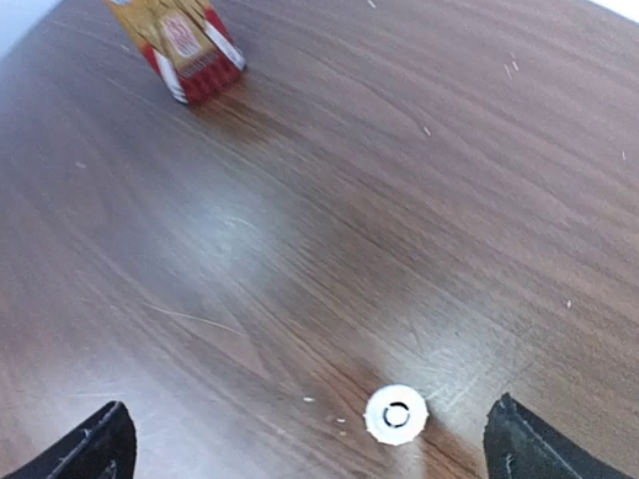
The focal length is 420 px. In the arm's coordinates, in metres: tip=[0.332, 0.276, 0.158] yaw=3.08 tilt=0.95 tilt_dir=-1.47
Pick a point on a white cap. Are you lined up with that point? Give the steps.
White cap: pixel (398, 414)
Spot straight below the gripper: (367, 427)
Error right in the picture ≈ 0.018 m
Error up in the picture ≈ 0.006 m
Picture right, in the arm's axes = (cos(yaw), sin(yaw)) = (cos(3.08), sin(3.08)) = (-0.998, 0.062)
Picture up, in the arm's axes = (-sin(yaw), cos(yaw)) = (-0.062, -0.998)
Move = error right × picture right + error up × picture up = 0.018 × (-0.998, 0.062) + 0.006 × (-0.062, -0.998) = (-0.018, -0.005) m
Goal = tip + move = (0.332, 0.276) + (-0.018, -0.005) = (0.314, 0.271) m
Distance to move = √((-0.018)² + (-0.005)²) = 0.019 m
Lined up (within 0.02 m)? 0.019 < 0.02, so yes
